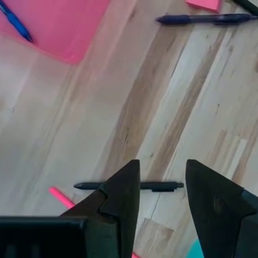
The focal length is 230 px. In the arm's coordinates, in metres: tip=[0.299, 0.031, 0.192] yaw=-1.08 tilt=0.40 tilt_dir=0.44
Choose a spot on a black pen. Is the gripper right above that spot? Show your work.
Black pen: at (154, 186)
Spot straight below the gripper: (150, 153)
Offset right in the picture ≈ 0.007 m
Offset up in the picture ≈ -0.044 m
Picture right, in the arm's axes = (cos(yaw), sin(yaw)) = (cos(-1.08), sin(-1.08)) = (0.471, -0.882)
Picture up, in the arm's axes = (-sin(yaw), cos(yaw)) = (0.882, 0.471)
Move = offset right × picture right + offset up × picture up = 0.007 × (0.471, -0.882) + (-0.044) × (0.882, 0.471) = (-0.036, -0.027) m
New position = tip + move = (0.299, 0.031) + (-0.036, -0.027) = (0.263, 0.004) m
Distance to move = √((-0.036)² + (-0.027)²) = 0.045 m
Lined up (within 0.02 m)? 0.045 ≥ 0.02, so no
